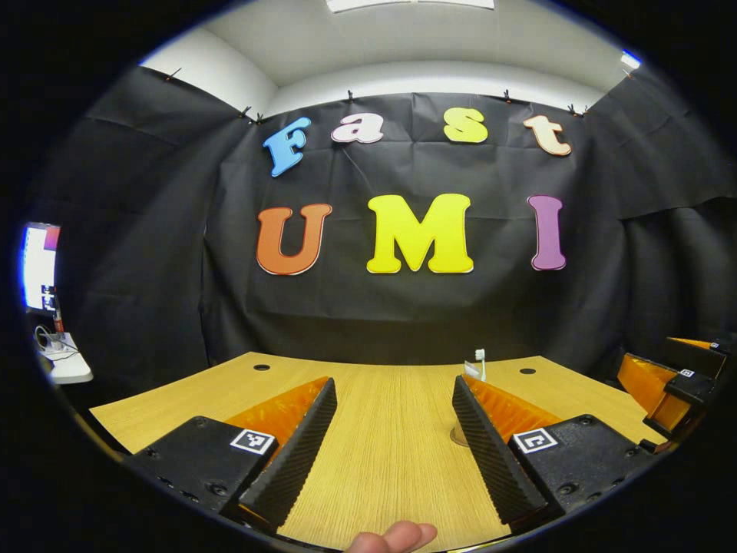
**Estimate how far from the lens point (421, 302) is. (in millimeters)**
about 415 mm

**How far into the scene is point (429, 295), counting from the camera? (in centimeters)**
about 41.3 cm

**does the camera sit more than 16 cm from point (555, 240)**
yes

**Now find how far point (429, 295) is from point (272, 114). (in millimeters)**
about 642 mm

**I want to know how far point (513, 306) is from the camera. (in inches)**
about 15.6 in

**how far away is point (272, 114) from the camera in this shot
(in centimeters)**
about 47.6 cm

